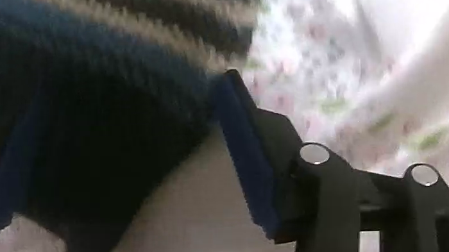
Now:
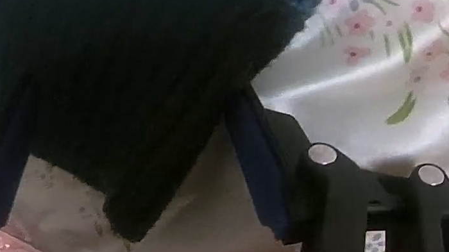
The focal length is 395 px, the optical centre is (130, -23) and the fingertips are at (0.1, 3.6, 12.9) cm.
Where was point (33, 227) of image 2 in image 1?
out of view
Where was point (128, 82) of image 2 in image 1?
[76, 161]
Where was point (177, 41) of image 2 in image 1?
[112, 135]
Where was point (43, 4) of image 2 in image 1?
[8, 96]
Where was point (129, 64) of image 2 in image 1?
[76, 148]
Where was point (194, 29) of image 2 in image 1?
[124, 128]
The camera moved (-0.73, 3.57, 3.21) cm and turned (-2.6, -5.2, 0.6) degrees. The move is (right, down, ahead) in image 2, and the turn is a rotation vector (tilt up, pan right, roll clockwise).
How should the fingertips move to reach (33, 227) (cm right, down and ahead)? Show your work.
In image 1: out of view, so can't triangulate
Depth by eye ≈ 14.4 cm
Right of the camera ≈ -4.2 cm
Down from the camera ≈ 11.0 cm
Offset = (right, down, depth) − fingertips = (-4.2, 11.0, 14.4) − (0.1, 3.6, 12.9) = (-4.3, 7.4, 1.5) cm
Between the fingers? no
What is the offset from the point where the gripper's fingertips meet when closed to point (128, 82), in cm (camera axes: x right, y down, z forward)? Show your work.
In image 1: (76, 161)
Lens distortion: too large to triangulate
Depth by eye ≈ 12.0 cm
Right of the camera = (x − centre x) × depth ÷ focal length = (128 − 130) × 12.0 ÷ 395 = -0.1 cm
Down from the camera = (y − centre y) × depth ÷ focal length = (82 − (-23)) × 12.0 ÷ 395 = 3.2 cm
Offset = (right, down, depth) − fingertips = (-0.1, 3.2, 12.0) − (0.1, 3.6, 12.9) = (-0.2, -0.4, -0.9) cm
Between the fingers? yes
